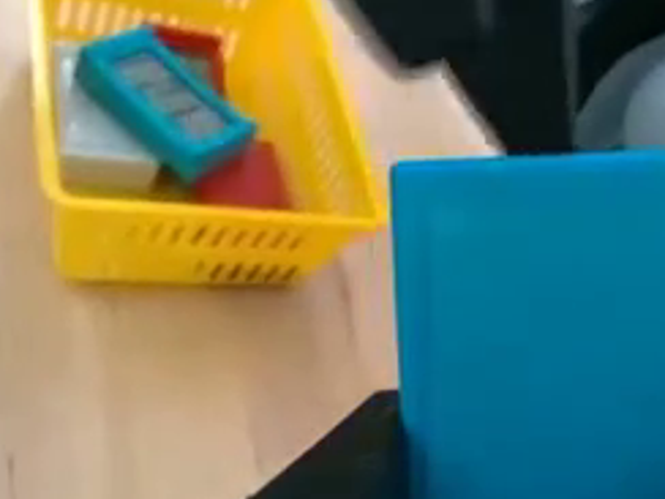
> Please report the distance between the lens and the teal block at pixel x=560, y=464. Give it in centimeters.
9 cm
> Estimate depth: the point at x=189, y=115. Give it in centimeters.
35 cm
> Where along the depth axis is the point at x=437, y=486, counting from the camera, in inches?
4 in
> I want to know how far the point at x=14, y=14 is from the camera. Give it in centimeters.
40 cm
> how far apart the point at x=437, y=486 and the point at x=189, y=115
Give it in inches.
11 in
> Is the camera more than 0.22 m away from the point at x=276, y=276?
yes
